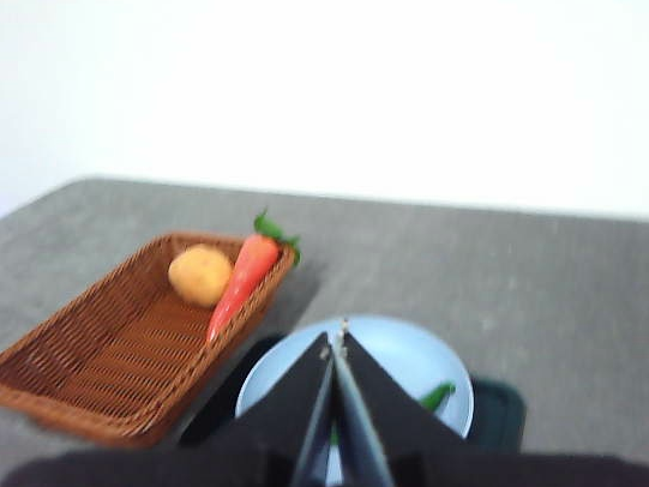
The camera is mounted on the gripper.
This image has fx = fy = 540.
- Tell which is farther away: the spot at x=448, y=276 or the pepper at x=436, y=396.
- the spot at x=448, y=276
- Work out how far the spot at x=644, y=38 is from the camera's viewpoint.
- approximately 62.6 cm
- Where along the depth axis is the spot at x=295, y=20, counting from the camera?
- approximately 78.0 cm
- what depth is the spot at x=163, y=397 at
- approximately 43.3 cm
- I'd like the distance from the camera to the spot at x=10, y=50.
- approximately 100.3 cm
- Hey, which is nearer the camera, the spot at x=448, y=374 or the spot at x=443, y=138?
- the spot at x=448, y=374
